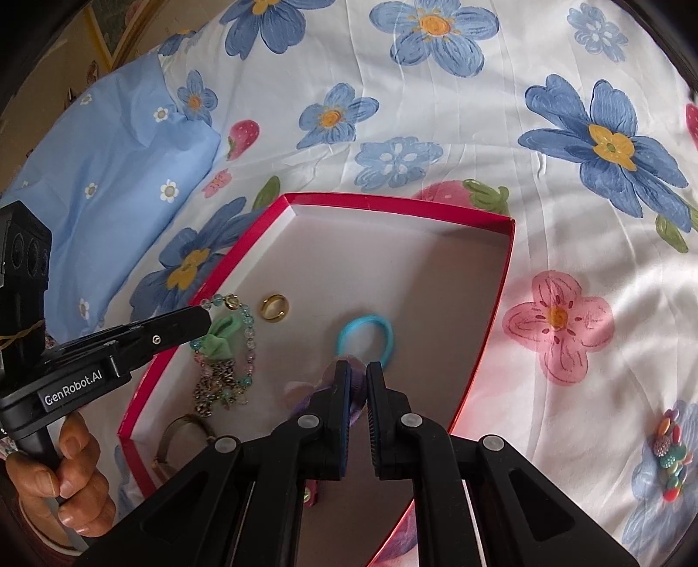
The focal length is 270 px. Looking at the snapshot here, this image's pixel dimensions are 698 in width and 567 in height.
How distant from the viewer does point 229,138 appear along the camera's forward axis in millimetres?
488

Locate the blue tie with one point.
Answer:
[364,338]

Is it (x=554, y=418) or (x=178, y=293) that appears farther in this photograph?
(x=178, y=293)

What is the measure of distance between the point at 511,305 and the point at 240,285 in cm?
22.1

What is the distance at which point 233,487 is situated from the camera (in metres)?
0.054

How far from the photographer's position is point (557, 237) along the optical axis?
0.539 ft

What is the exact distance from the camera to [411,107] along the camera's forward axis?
1.017ft

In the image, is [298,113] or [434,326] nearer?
[434,326]

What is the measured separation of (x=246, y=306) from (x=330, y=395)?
14.2 cm

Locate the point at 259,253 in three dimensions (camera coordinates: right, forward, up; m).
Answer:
(-0.090, 0.241, 0.043)

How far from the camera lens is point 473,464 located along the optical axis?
0.209 feet

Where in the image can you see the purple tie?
(356, 384)

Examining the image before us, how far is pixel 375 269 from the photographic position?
0.189 meters

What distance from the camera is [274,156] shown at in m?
0.406

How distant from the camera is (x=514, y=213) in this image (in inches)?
7.55

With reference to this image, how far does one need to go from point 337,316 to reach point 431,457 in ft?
0.409

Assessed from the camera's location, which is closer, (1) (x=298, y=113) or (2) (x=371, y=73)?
(2) (x=371, y=73)

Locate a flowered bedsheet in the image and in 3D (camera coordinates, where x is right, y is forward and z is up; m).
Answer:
(436, 139), at (0.105, 0.286, 0.201)

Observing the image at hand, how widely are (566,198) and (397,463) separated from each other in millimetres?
257

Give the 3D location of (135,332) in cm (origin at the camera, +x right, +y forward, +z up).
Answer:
(-11.3, 10.4, -1.7)
